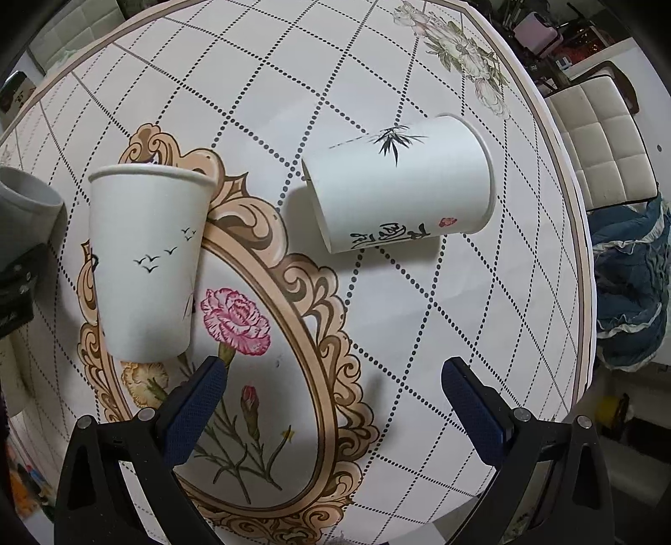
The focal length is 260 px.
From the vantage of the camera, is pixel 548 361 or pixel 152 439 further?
pixel 548 361

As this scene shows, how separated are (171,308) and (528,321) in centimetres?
28.2

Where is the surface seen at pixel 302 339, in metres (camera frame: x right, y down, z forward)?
(-0.019, 0.034, 0.158)

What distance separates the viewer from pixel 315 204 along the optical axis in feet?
0.39

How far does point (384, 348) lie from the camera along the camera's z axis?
17.0 cm

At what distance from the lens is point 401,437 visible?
176 millimetres

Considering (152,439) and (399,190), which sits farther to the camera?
(399,190)

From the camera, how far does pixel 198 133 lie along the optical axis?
13.9cm

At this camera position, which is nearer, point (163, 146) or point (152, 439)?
point (152, 439)

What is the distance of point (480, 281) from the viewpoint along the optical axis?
0.18m

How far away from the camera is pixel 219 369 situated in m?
0.10

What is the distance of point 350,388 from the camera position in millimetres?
166

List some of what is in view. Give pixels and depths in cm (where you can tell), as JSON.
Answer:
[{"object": "round table", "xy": [420, 336], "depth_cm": 17.4}, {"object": "blue cloth", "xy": [629, 294]}]

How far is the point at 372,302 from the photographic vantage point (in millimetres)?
166

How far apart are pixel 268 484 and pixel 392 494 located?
0.12 m

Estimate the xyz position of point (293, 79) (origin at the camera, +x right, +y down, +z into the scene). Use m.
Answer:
(-0.030, -0.155, 0.149)

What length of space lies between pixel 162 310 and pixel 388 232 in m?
0.11

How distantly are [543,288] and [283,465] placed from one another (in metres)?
0.29
